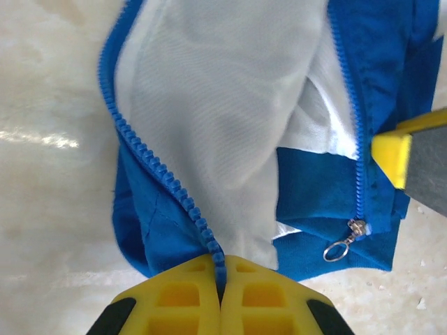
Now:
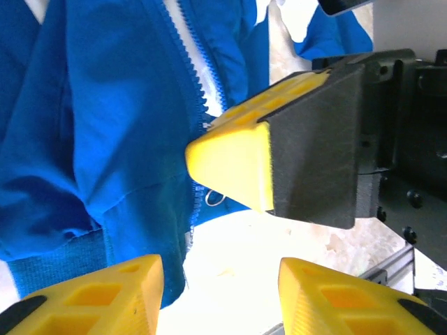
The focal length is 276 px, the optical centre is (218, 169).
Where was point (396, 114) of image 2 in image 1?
out of view
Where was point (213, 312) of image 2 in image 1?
out of view
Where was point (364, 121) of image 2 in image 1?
out of view
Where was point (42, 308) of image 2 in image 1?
on the gripper
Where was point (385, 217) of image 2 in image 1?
moved
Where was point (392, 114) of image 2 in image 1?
out of view
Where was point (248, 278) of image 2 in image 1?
out of view
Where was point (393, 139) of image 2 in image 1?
out of view
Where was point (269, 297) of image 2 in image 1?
out of view
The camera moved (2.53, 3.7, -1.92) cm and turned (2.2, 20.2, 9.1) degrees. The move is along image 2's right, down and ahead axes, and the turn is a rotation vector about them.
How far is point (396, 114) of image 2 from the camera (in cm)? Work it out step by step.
In image 1: out of view, so can't triangulate
Estimated depth ≈ 9.9 cm
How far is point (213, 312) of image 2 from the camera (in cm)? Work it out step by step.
In image 1: out of view, so can't triangulate
Estimated depth ≈ 25.5 cm
